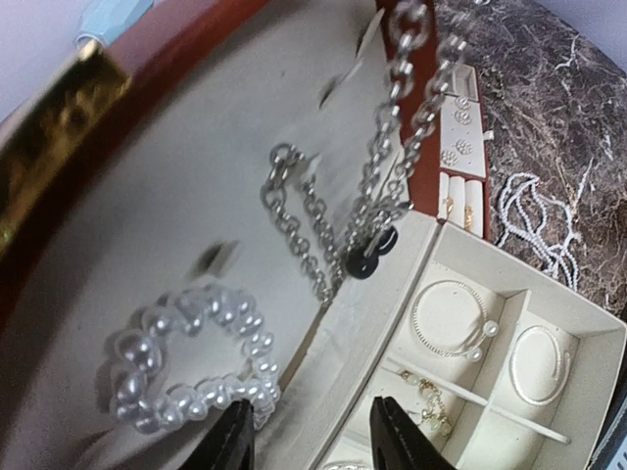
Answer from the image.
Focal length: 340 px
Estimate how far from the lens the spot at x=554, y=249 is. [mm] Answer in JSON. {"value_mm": 244}
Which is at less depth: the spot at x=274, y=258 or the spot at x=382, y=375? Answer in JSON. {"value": "spot at x=274, y=258"}
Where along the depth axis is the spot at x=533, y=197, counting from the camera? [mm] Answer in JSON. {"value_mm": 264}
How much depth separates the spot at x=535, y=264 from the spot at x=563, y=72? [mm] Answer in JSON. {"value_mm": 93}
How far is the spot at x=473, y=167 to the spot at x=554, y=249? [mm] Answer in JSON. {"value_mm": 109}
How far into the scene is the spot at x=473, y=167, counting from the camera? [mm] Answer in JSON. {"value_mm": 249}
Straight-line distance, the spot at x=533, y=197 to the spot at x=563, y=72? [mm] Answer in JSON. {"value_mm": 252}
